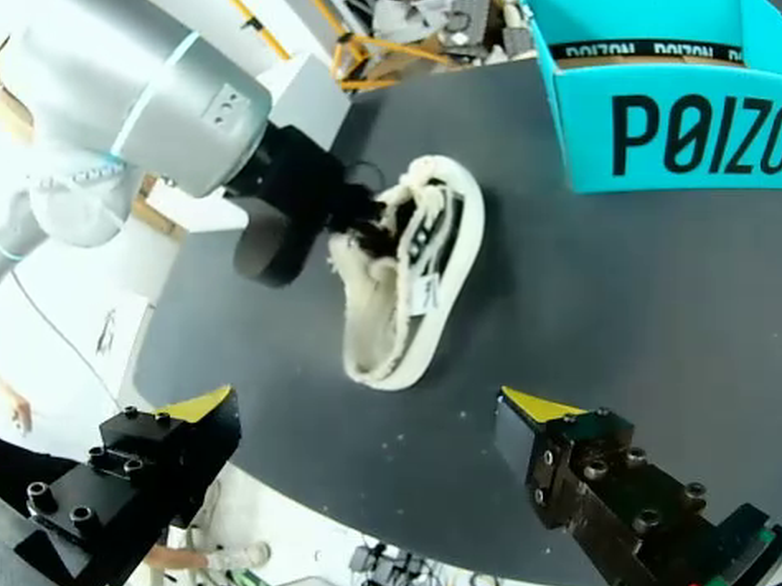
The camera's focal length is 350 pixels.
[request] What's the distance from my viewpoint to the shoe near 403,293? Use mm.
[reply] Somewhere near 295 mm.
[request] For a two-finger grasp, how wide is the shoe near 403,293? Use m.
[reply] 0.130 m or so.
